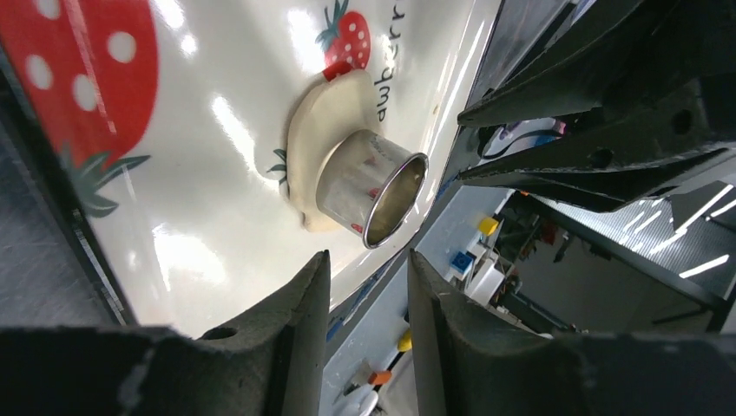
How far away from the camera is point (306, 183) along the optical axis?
0.193 meters

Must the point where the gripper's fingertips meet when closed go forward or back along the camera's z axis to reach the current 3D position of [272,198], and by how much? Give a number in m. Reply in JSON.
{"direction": "forward", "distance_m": 0.036}

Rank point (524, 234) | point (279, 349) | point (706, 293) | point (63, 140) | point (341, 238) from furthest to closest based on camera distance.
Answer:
point (524, 234), point (706, 293), point (341, 238), point (63, 140), point (279, 349)

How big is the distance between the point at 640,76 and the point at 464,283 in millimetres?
839

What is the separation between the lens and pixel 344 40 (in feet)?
0.544

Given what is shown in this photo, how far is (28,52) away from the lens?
8.3cm

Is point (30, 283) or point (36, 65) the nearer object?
point (36, 65)

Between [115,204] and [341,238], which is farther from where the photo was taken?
[341,238]

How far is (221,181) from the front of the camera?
0.153m

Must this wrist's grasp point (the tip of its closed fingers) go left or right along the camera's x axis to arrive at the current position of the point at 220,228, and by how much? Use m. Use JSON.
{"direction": "left", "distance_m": 0.066}

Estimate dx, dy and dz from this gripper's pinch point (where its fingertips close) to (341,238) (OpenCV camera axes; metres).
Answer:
(-0.022, 0.003, 0.124)

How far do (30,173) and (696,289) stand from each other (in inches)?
181.85

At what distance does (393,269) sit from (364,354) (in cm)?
18.9

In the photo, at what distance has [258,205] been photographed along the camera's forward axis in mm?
180

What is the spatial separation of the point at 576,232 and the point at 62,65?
4324 millimetres

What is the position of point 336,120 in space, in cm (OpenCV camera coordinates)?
(-1.8, -4.4, 18.3)

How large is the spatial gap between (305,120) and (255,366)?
0.420 feet

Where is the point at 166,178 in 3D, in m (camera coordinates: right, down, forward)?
(-0.073, -0.011, 0.131)

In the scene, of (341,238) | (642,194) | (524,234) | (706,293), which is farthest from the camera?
(524,234)

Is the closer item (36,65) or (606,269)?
(36,65)

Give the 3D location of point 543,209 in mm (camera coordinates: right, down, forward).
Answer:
(1692, -5, 3741)

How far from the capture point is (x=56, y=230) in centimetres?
11.3

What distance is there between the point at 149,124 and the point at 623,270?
4569 mm

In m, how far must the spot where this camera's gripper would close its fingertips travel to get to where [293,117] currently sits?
0.069

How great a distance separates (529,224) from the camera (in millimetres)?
4358

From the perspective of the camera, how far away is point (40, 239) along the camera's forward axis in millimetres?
111

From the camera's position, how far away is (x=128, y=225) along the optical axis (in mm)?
126
